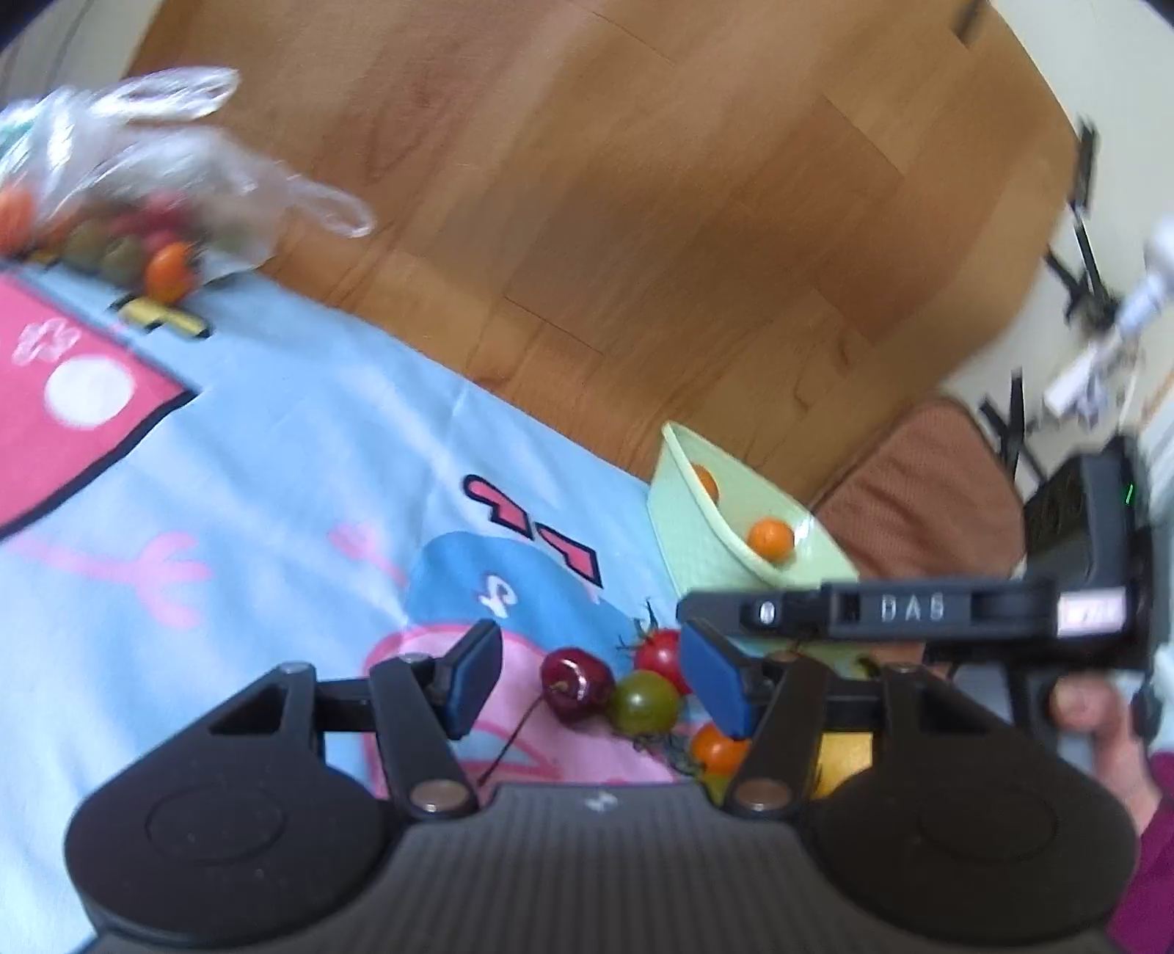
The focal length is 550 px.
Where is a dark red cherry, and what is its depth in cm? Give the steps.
Position in the image: (577, 679)
Endpoints: (543, 695), (613, 674)
Span in the image = sqrt((613 - 543)^2 + (695 - 674)^2) = 73 px
True span: about 2.5 cm
Distance = focal length * true span / span in the image = 550 * 2.5 / 73 = 18.8 cm
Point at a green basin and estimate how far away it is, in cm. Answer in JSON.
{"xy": [690, 529], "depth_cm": 29.8}
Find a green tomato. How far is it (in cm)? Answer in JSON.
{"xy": [644, 701], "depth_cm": 18.7}
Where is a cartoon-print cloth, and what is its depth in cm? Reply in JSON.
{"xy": [279, 470], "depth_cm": 18.0}
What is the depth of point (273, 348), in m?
0.231
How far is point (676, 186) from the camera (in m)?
0.325
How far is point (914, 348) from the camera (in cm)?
40.4
